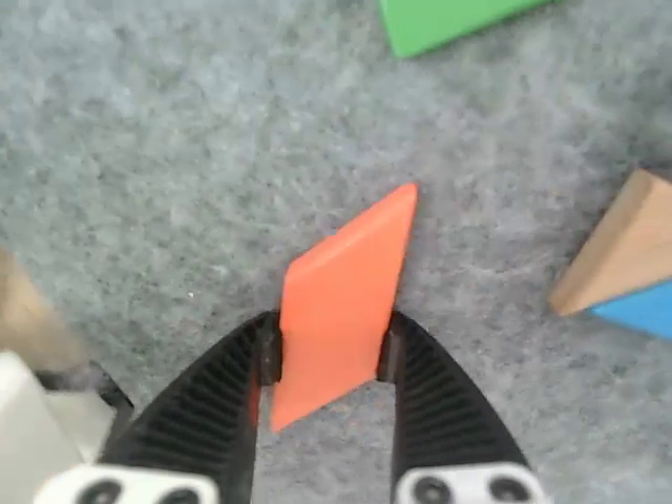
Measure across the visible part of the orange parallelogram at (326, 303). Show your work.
True size ≈ 2.6 cm
Endpoints: (282, 293), (390, 318)
Apparent size = √((390 − 282)² + (318 − 293)²) = 111 px
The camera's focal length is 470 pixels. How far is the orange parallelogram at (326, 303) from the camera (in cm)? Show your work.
Depth = focal length × true size ÷ apparent size = 470 × 2.6 ÷ 111 = 11.0 cm
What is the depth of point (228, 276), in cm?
11.4
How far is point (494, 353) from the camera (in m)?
0.123
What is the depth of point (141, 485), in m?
0.068
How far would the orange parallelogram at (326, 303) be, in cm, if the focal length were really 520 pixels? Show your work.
Depth = focal length × true size ÷ apparent size = 520 × 2.6 ÷ 111 = 12.2 cm
